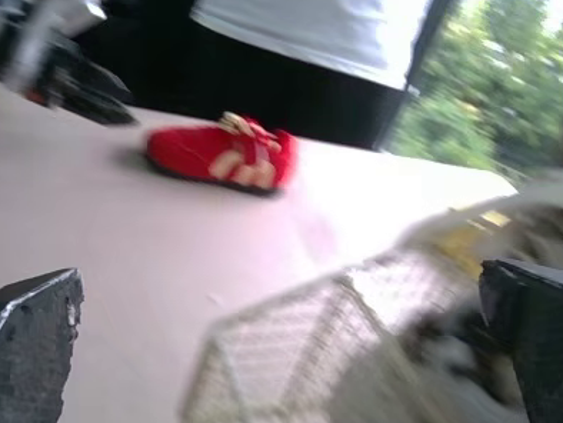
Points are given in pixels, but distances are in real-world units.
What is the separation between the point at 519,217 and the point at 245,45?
2.175 ft

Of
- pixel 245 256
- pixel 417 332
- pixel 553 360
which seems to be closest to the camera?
pixel 553 360

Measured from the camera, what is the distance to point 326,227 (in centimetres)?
57.8

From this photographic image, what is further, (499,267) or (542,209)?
(542,209)

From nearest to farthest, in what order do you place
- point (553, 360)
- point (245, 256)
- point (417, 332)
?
point (553, 360)
point (417, 332)
point (245, 256)

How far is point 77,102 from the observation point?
0.51m

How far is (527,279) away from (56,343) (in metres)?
0.08

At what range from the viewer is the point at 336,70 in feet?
2.86

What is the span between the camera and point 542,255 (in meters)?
0.26

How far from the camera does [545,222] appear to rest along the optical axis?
253 millimetres

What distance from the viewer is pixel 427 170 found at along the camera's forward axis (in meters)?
0.82

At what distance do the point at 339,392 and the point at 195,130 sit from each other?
1.184ft

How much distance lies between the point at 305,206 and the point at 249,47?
354 mm

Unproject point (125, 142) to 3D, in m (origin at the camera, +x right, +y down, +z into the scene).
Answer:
(-0.170, -0.075, 0.592)

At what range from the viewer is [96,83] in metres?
0.51

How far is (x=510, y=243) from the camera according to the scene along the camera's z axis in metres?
0.27

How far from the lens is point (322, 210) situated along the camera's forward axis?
605 millimetres

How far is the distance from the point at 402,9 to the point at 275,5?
19.1cm

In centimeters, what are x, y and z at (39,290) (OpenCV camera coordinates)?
(-3.7, 1.2, 8.2)

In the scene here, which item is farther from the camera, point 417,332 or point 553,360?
point 417,332

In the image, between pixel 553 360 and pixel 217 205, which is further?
pixel 217 205

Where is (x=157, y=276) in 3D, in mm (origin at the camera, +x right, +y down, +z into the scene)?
(-99, 52, 436)
